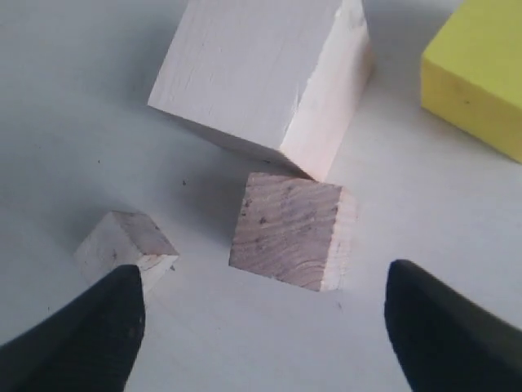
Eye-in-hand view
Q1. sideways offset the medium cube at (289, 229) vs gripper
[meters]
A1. right by 0.014

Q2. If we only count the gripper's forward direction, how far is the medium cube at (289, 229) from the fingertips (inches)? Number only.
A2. 2.8

